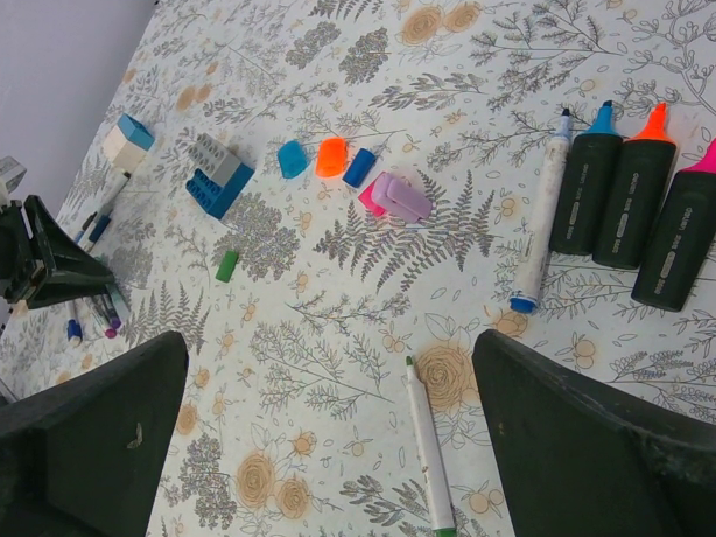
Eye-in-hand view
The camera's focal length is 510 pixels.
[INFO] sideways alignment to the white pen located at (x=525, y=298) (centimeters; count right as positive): +11
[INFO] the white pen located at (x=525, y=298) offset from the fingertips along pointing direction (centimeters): 10
